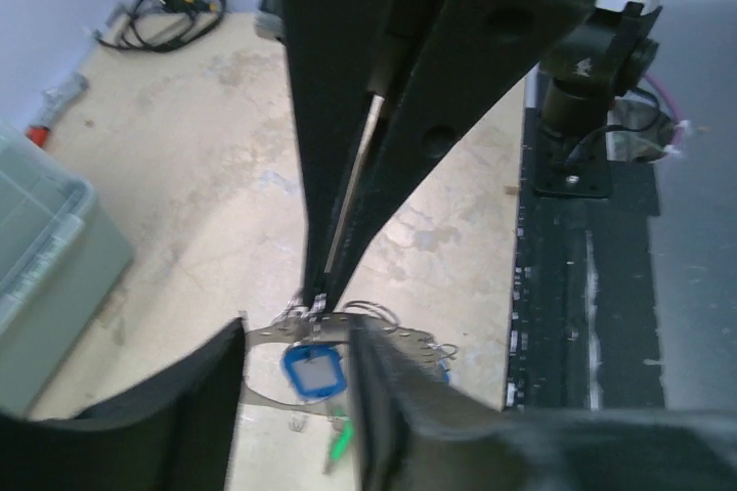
<question>On screen, relative to the green tag seen at (339,446), is the blue tag seen at (315,370) up or down?</question>
<answer>Up</answer>
<question>Say the gripper slides left. Does it end up farther from the green tag seen at (339,446)? Answer yes or no.</question>
<answer>Yes</answer>
<question>How does the blue tag seen at (315,370) compare with the green tag seen at (339,446) in distance from the camera? Answer farther or closer.</question>
<answer>Closer</answer>
